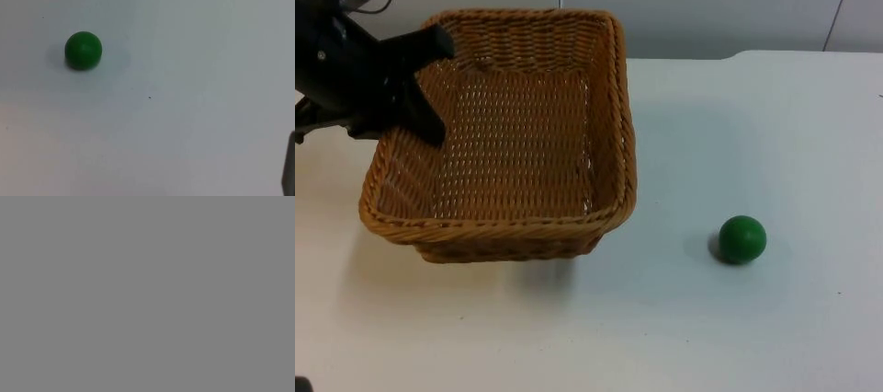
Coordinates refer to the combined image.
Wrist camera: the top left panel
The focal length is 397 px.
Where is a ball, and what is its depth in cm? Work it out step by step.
Location: (83, 50)
Endpoints: (83, 31), (83, 70)
Span in pixels = 70 − 31 = 39 px
True span ≈ 4.5 cm
Depth = focal length × true span / span in pixels = 397 × 4.5 / 39 = 45.8 cm
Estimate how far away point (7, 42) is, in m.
0.505
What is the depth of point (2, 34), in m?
0.513
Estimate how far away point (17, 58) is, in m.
0.488
